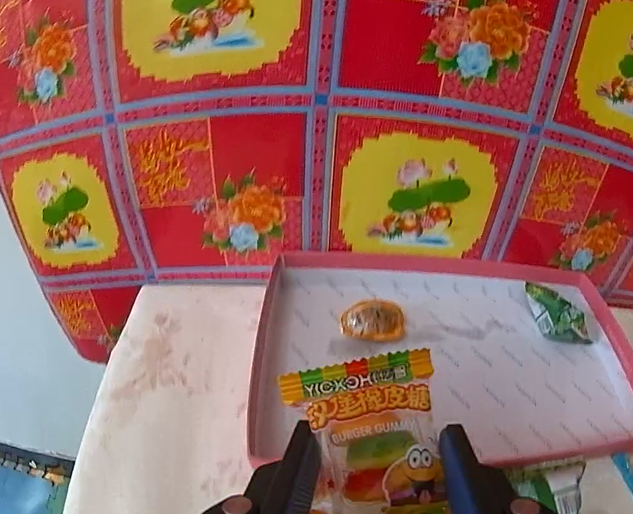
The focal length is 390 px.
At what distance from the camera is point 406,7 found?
0.195 m

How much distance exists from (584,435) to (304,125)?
0.288m

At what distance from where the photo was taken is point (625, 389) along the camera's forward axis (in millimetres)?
218

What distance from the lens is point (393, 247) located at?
0.995 ft

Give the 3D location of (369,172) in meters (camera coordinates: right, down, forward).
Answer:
(0.036, -0.060, 0.267)

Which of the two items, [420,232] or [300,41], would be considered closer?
[300,41]

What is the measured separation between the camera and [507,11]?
0.186m

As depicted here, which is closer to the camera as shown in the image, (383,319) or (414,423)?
(414,423)

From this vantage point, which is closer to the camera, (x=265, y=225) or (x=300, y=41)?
(x=300, y=41)

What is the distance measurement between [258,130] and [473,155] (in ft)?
0.482

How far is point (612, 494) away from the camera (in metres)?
0.162

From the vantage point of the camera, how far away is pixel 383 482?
0.311ft

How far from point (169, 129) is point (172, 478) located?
22.1 cm

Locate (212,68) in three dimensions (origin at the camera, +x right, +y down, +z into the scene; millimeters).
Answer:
(-69, -122, 222)

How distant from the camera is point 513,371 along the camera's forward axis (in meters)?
0.249

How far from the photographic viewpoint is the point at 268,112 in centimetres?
24.2

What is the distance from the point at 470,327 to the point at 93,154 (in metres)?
0.321

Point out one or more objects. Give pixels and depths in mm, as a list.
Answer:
- red patterned cloth [392, 90]: 230 mm
- burger gummy packet [376, 439]: 102 mm
- pale table [164, 439]: 208 mm
- orange wrapped sweet [371, 321]: 264 mm
- green packet [558, 313]: 260 mm
